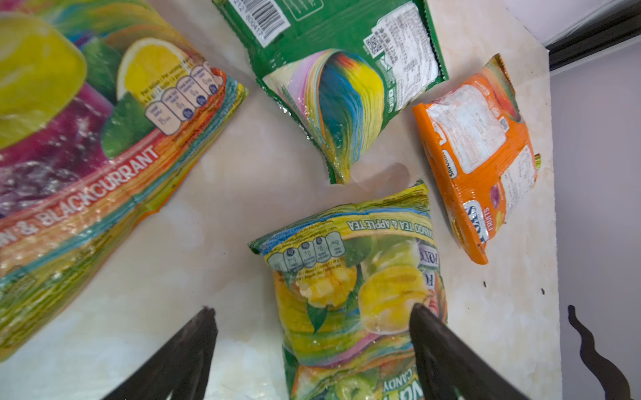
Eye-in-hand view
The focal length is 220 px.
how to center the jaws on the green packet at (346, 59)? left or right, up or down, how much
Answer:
Right: 1.8 cm and up: 9.4 cm.
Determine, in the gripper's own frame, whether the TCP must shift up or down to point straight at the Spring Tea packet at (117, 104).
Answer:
Up.
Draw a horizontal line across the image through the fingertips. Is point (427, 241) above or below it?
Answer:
Above.
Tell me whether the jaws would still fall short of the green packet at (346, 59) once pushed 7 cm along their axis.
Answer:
Yep.
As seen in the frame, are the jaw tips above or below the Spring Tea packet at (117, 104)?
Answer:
Below.
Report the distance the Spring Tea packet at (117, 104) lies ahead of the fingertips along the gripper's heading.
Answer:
Around 2.5 cm.
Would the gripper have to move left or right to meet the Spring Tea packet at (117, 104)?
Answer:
Left.
